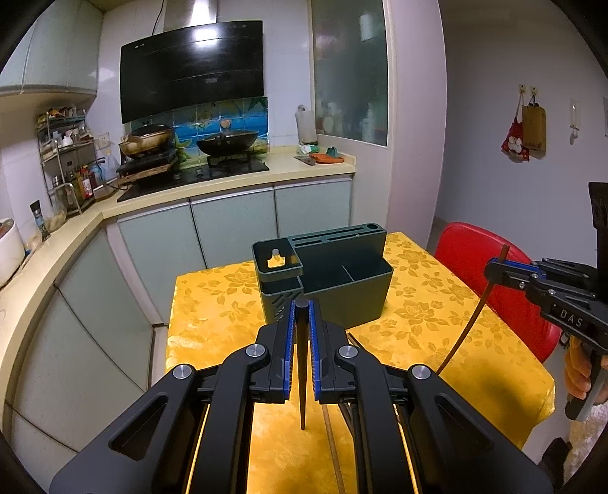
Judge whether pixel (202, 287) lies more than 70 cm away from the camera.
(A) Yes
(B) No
(B)
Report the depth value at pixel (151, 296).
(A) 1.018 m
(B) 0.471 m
(A)
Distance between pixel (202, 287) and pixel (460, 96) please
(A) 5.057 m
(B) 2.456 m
(B)
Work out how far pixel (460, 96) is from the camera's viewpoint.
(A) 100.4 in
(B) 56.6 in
(B)
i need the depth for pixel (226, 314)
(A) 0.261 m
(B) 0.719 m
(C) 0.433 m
(C)
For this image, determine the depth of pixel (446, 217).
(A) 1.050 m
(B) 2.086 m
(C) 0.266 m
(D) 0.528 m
(B)
